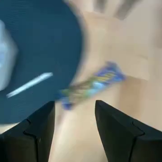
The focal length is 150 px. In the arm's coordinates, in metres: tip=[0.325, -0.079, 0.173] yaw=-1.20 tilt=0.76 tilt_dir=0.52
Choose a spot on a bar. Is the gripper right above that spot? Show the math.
Bar: at (93, 84)
Where the gripper would land: (82, 129)
Gap right in the picture: about 0.028 m
Gap up in the picture: about 0.088 m
Picture right, in the arm's axes = (cos(yaw), sin(yaw)) = (cos(-1.20), sin(-1.20)) = (0.362, -0.932)
Picture up, in the arm's axes = (-sin(yaw), cos(yaw)) = (0.932, 0.362)
Move = gap right * picture right + gap up * picture up = 0.028 * (0.362, -0.932) + 0.088 * (0.932, 0.362) = (0.092, 0.006) m
Goal = tip + move = (0.325, -0.079) + (0.092, 0.006) = (0.417, -0.073) m
Length of the move = sqrt(0.092^2 + 0.006^2) = 0.092 m
Lined up (within 0.02 m)? 0.092 >= 0.02, so no
